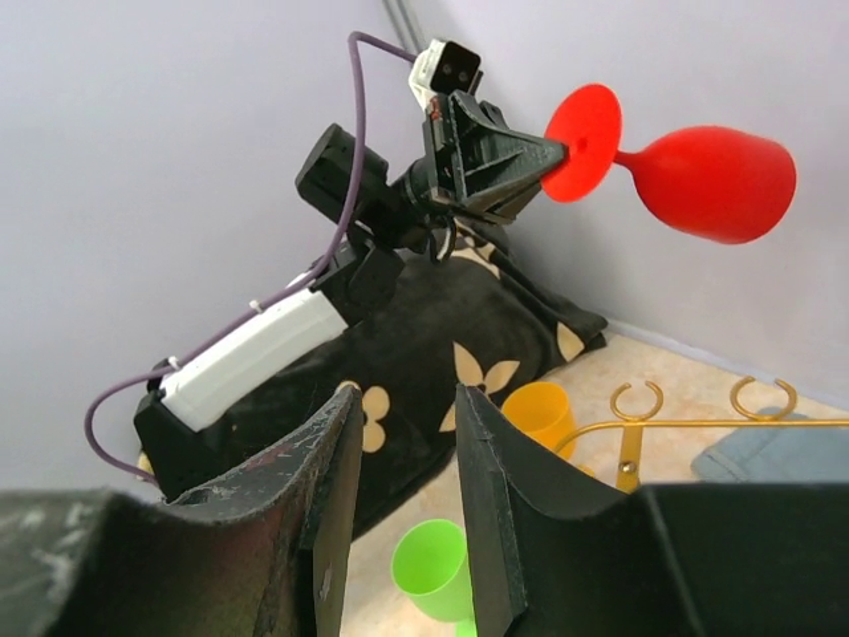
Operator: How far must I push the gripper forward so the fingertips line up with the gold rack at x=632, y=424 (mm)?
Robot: 87 mm in the pointing direction.
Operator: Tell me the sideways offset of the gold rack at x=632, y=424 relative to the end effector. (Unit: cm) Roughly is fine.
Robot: 14 cm to the right to line up with the gold rack at x=632, y=424.
